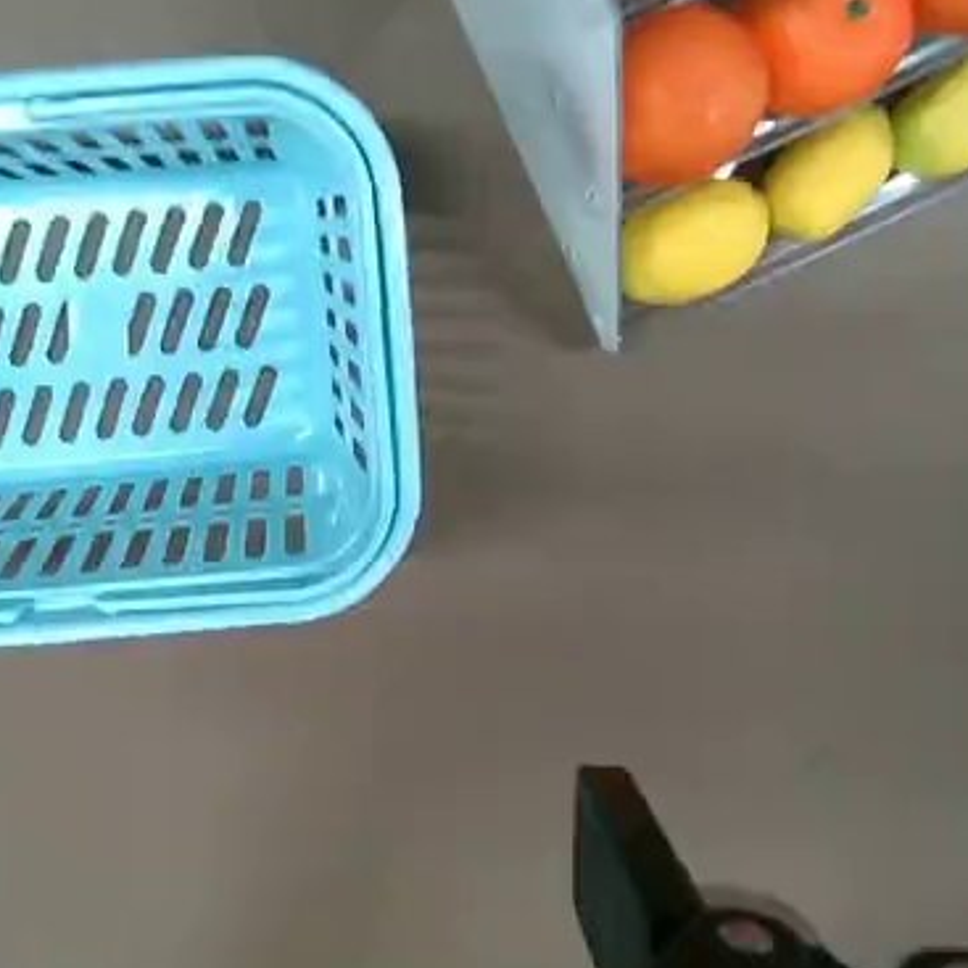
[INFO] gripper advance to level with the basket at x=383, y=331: 27.7 centimetres
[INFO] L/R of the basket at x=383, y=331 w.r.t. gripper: Right
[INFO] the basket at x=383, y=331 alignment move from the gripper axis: Right: 2.4 centimetres; up: 6.5 centimetres
